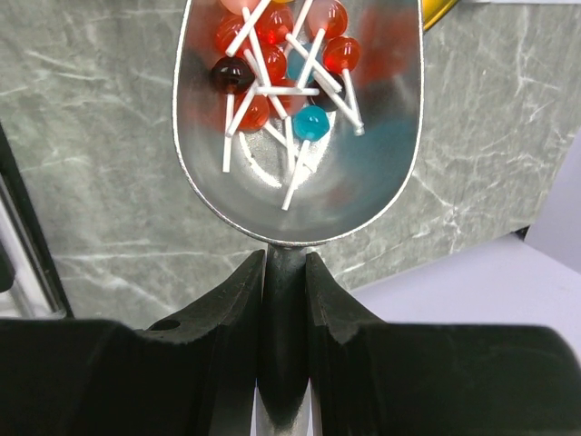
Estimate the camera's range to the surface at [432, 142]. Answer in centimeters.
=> 40.1
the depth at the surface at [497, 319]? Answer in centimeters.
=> 49.8
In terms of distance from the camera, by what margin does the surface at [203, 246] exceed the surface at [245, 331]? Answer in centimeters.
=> 25.2
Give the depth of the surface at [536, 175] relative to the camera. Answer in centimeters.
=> 55.7
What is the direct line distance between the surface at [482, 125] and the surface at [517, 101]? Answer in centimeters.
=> 6.1
